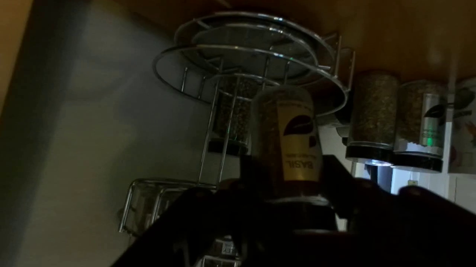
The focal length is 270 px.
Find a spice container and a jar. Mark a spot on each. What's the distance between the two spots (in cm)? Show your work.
Spice container: pixel (370, 140), depth ≈ 25.8 cm
Jar: pixel (286, 152), depth ≈ 14.6 cm
Difference in the image plane ≈ 9.9 cm
Depth difference = 25.8 - 14.6 = 11.2 cm
Total distance = √(difference in the image plane² + depth difference²) = √(9.9² + 11.2²) = 14.9 cm
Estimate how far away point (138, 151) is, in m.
0.292
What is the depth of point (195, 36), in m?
0.229
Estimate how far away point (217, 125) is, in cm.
29.7
